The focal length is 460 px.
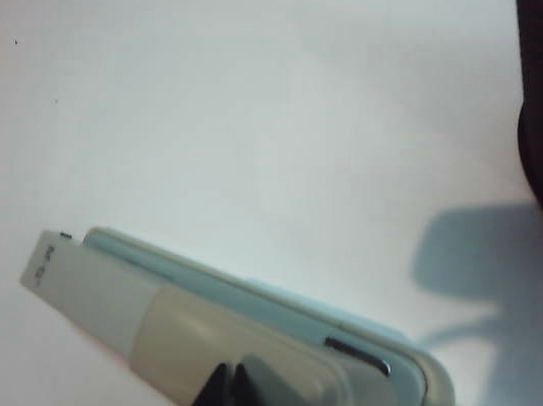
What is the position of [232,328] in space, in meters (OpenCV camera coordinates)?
(-0.009, 0.030, 0.111)

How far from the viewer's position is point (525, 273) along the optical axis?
12.6 cm

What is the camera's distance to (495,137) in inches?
5.54

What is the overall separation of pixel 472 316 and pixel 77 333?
0.531ft

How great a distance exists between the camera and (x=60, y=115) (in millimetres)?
265

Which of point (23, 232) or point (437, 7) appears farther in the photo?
point (23, 232)

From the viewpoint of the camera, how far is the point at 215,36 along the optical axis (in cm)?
22.0

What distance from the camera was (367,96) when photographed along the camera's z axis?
0.550 ft

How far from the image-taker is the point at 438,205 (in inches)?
5.64

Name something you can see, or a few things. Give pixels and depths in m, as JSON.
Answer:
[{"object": "stapler", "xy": [250, 340], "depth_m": 0.107}]

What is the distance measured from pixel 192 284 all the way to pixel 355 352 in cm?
6.8

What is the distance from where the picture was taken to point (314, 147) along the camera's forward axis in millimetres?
172

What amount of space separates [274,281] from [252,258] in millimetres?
13

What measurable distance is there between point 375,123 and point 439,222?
0.141 ft

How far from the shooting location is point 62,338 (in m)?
0.21

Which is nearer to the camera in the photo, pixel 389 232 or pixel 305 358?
pixel 305 358

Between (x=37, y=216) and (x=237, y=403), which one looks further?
(x=37, y=216)

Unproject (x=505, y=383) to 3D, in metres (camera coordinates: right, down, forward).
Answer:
(0.061, 0.047, 0.121)
